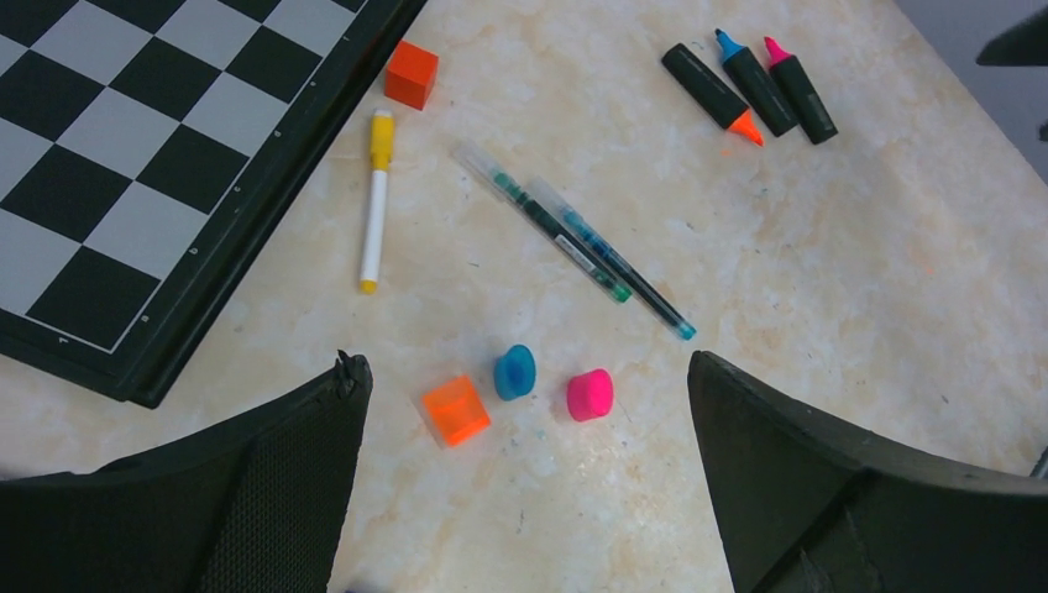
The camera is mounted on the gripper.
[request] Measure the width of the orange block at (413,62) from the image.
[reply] 28 mm
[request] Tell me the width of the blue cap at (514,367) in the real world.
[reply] 22 mm
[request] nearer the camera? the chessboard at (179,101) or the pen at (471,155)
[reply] the chessboard
